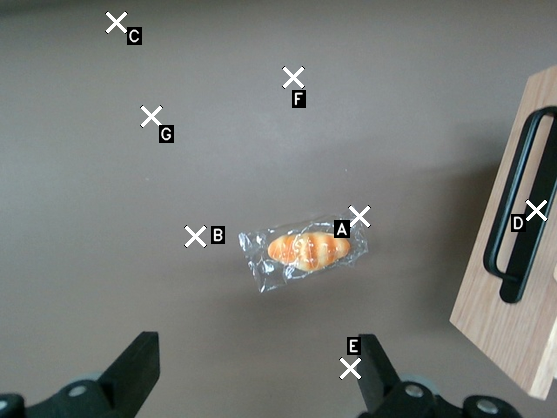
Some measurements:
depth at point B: 57cm.
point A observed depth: 56cm.
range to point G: 55cm.
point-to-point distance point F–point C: 30cm.
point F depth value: 54cm.
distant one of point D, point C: Point C.
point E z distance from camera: 58cm.
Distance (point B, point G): 21cm.
